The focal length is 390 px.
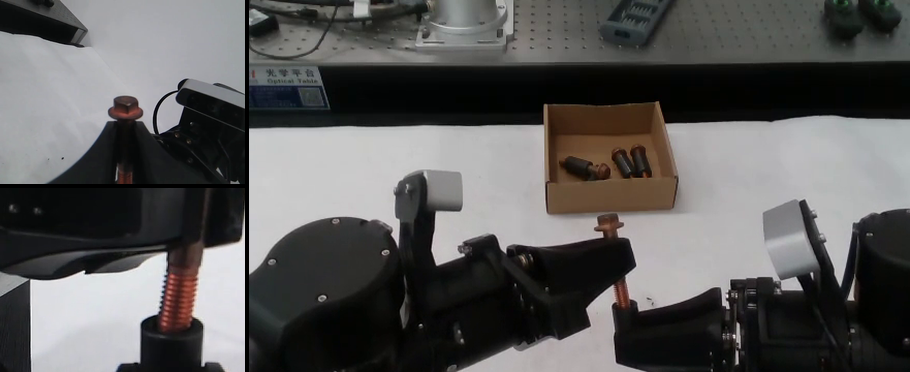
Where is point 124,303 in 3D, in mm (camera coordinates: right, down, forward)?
(3, 27, 453)

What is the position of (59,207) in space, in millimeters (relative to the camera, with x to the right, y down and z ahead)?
(-16, -19, 106)

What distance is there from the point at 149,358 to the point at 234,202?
46 mm

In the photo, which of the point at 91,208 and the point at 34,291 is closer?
the point at 91,208

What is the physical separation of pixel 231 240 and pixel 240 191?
13 millimetres

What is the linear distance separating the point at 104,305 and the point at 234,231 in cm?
37.7

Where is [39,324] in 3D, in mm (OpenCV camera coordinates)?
(-103, 57, 515)

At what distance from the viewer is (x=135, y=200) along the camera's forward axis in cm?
9.7

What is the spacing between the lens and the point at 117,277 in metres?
0.508

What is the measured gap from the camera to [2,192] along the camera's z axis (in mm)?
108

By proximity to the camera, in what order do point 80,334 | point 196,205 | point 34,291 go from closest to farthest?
point 196,205, point 80,334, point 34,291

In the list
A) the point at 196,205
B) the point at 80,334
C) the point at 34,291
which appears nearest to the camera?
the point at 196,205

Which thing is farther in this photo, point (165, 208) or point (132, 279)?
point (132, 279)

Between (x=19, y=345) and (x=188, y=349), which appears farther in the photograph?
(x=19, y=345)

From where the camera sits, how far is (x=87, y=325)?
0.457 m

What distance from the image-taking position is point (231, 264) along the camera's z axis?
406 mm

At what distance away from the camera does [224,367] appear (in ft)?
1.009

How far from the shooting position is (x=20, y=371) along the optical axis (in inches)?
17.91

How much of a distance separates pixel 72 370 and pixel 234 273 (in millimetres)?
192

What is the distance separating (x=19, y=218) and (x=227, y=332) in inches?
10.24

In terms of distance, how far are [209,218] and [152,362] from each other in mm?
40

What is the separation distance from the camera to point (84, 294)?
51.8 cm

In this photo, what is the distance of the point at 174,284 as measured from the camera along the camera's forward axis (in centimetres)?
10.0
